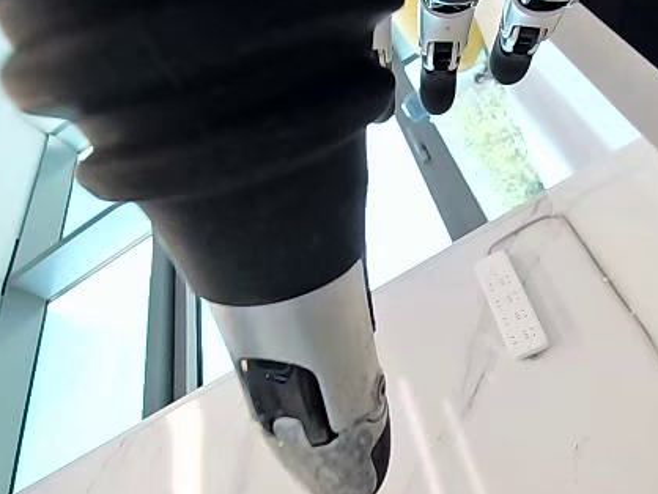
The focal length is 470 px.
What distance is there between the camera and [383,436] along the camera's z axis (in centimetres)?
8.4

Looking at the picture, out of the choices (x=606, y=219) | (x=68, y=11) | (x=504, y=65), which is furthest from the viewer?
(x=606, y=219)

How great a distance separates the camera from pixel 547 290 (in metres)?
0.87

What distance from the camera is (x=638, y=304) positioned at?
24.88 inches

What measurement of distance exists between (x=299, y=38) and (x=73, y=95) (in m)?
0.02

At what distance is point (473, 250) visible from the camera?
40.24 inches

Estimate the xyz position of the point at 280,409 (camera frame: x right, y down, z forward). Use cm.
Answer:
(-0.7, 2.4, 7.0)

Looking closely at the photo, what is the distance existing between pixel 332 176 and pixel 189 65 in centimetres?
1.9

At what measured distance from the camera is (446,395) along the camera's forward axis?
900 millimetres

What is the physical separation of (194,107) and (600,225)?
0.76 m

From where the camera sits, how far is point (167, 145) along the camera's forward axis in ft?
0.15

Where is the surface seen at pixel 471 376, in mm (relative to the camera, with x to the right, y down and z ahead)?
(271, 247, 884)

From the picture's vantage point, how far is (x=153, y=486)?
1164 mm

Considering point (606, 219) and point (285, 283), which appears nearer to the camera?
point (285, 283)

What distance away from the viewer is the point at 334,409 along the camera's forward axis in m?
0.07

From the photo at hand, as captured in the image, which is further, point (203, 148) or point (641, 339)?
point (641, 339)

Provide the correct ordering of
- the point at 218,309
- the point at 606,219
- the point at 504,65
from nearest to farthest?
the point at 218,309 → the point at 504,65 → the point at 606,219

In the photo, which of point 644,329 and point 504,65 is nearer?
point 504,65

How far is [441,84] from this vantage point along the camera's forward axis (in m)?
0.19

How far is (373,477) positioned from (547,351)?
2.722 ft

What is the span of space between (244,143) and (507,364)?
2.955ft

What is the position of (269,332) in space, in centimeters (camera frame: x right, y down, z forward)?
(-0.7, 1.1, 6.3)

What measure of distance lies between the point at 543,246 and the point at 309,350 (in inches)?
37.91
